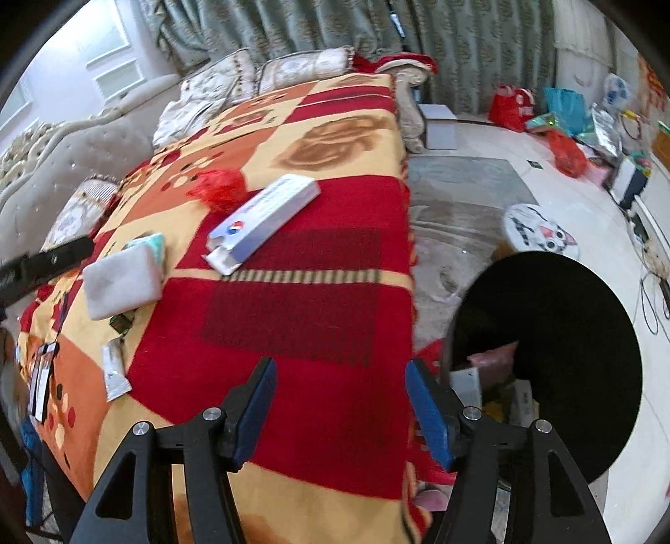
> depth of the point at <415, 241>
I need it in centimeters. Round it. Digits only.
83
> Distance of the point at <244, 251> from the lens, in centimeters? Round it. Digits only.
22
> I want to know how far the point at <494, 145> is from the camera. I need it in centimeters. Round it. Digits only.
112
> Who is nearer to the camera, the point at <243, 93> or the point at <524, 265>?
point at <524, 265>
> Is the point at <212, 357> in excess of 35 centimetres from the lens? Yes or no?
No.
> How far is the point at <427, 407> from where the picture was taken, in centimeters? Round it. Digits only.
8
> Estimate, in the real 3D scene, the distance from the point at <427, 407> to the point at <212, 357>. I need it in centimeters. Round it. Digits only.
15
